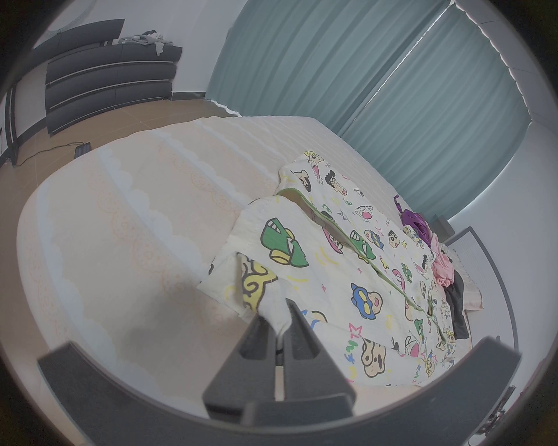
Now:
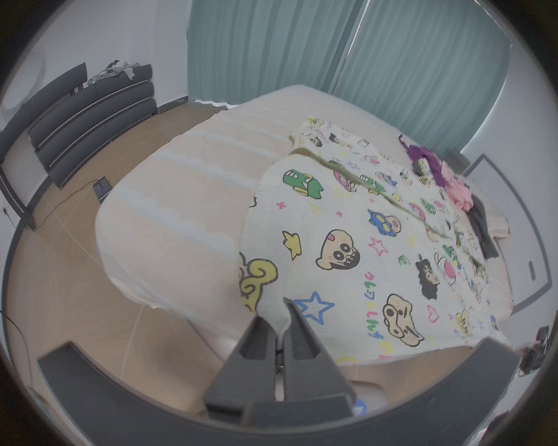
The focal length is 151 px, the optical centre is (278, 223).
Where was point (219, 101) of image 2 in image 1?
[233, 109]
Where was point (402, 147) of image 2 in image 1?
[396, 210]
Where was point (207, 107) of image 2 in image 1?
[220, 110]
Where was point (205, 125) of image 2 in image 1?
[181, 126]
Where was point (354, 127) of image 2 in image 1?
[354, 177]
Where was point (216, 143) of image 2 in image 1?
[173, 156]
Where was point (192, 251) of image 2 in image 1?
moved
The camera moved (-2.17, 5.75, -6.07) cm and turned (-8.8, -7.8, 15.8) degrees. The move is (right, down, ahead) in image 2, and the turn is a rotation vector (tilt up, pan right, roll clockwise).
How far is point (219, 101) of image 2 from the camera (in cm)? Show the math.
In image 1: (233, 109)
Lens distortion: too large to triangulate
Depth ≈ 139.6 cm
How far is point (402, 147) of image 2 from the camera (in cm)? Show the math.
In image 1: (396, 210)
Lens distortion: too large to triangulate
Depth ≈ 52.9 cm
